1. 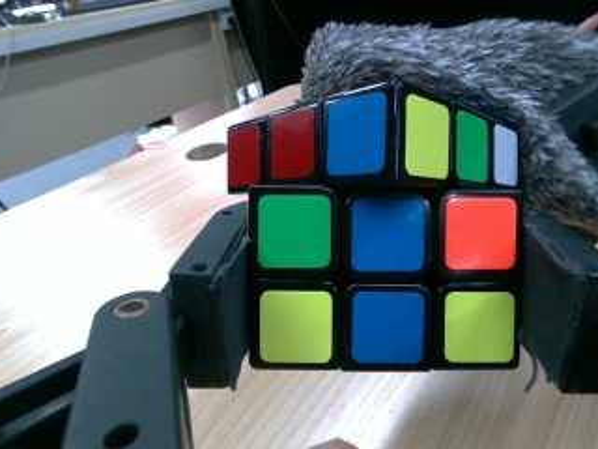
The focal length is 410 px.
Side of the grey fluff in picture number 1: right.
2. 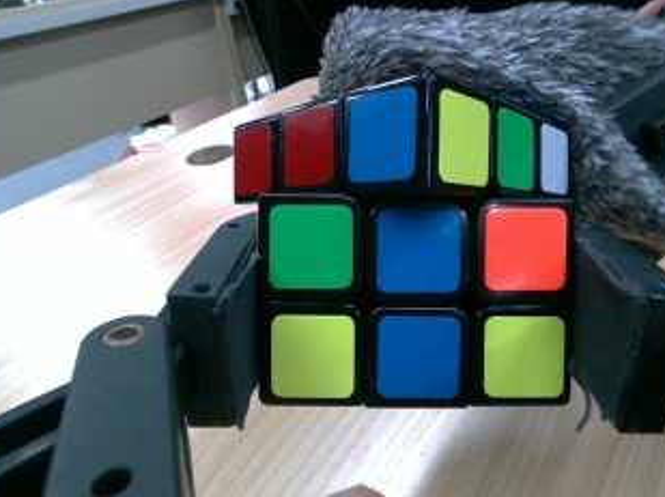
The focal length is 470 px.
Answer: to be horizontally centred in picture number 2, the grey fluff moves left.
